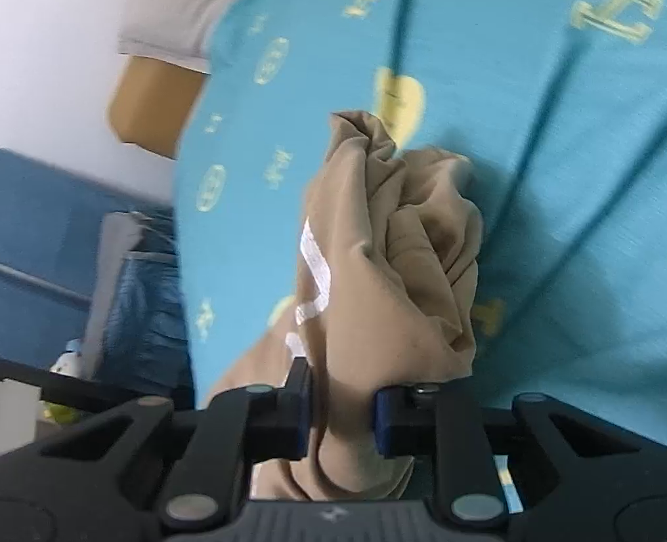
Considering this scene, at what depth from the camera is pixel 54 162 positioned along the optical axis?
3.894 ft

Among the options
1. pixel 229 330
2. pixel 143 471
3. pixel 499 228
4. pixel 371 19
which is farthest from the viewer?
pixel 229 330

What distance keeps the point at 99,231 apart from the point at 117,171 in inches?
7.06

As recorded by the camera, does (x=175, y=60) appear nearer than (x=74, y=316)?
Yes

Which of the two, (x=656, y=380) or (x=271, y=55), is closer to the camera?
(x=656, y=380)

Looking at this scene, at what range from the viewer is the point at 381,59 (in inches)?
14.82

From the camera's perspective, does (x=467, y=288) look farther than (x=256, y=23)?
No

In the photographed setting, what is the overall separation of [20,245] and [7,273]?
6.26 inches

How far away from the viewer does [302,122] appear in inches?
19.14

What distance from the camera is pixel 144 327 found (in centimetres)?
107.9

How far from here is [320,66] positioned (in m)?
0.495

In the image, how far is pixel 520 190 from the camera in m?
0.228

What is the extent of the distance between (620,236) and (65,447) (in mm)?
200

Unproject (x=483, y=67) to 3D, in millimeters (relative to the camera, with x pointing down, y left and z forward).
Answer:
(-131, -97, 286)

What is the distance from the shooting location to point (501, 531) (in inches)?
2.14

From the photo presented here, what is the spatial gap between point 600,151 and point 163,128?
106.0 cm

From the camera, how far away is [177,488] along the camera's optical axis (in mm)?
62

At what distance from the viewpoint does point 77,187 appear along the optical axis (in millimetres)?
1215

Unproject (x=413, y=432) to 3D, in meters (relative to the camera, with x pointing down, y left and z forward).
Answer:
(0.032, -0.016, 0.093)

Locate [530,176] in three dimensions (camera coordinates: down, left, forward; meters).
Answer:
(-0.046, -0.097, 0.225)

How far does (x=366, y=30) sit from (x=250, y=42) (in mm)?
404

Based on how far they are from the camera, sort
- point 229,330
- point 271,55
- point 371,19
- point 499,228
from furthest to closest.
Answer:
point 271,55 > point 229,330 > point 371,19 > point 499,228

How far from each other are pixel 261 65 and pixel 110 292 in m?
0.693
